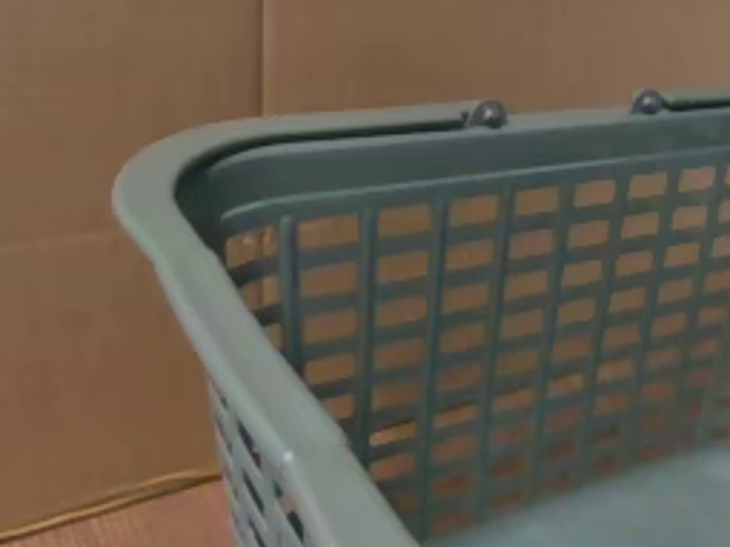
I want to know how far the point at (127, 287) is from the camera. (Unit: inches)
20.3 in

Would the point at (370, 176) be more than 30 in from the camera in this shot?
no

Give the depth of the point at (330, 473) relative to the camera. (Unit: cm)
20.3 cm

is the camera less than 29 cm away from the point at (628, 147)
no

